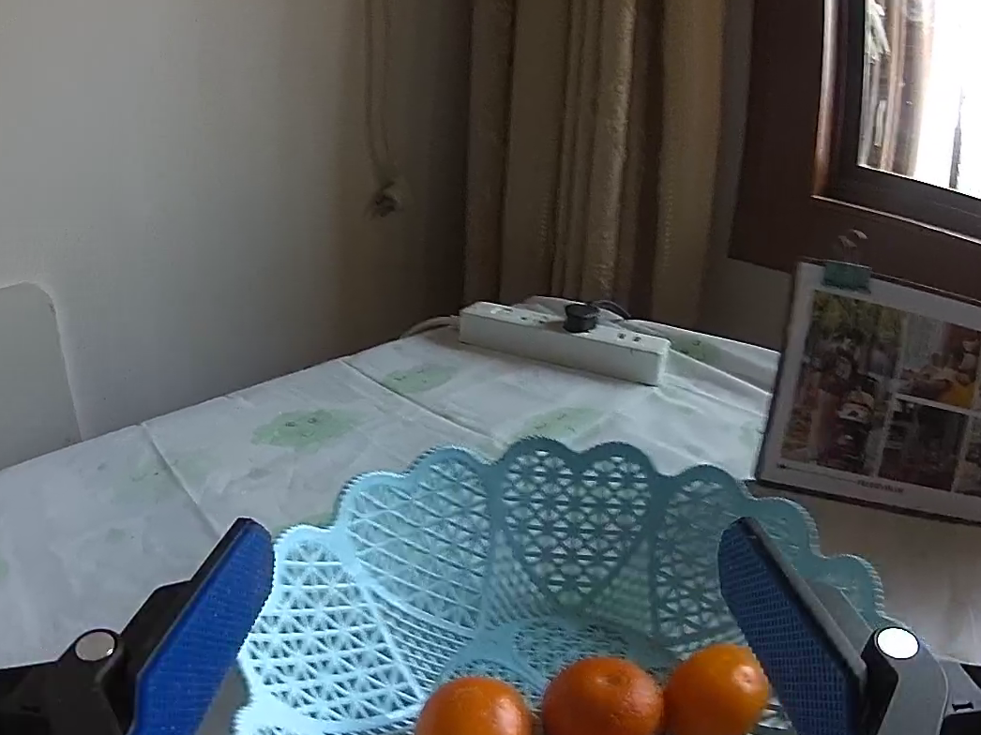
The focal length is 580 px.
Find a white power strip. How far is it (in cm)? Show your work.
Location: (609, 350)
Edge pixels: (459, 316), (665, 361)
Size in pixels = √((665 - 459)² + (361 - 316)²) = 211 px
Physical size ≈ 18.7 cm
Distance = focal length · physical size / size in pixels = 580 · 18.7 / 211 = 51.4 cm
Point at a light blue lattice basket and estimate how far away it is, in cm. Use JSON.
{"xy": [541, 557], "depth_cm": 24.1}
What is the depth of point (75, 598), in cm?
19.5
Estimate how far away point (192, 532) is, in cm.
25.3
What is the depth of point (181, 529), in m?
0.253
